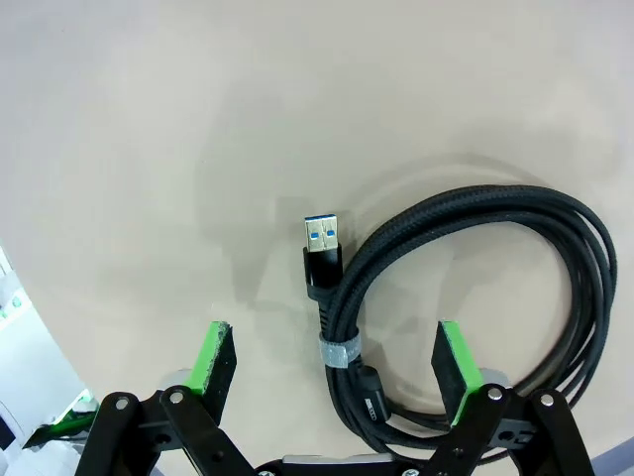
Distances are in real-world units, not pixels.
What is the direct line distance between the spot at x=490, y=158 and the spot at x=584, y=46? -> 7.0 cm
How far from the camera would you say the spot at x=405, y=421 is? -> 18.0 cm
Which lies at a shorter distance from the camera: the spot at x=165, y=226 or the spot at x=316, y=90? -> The spot at x=316, y=90
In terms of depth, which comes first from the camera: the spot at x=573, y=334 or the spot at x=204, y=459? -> The spot at x=204, y=459
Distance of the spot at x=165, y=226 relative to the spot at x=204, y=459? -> 11.1 cm
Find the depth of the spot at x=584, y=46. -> 10.2 cm
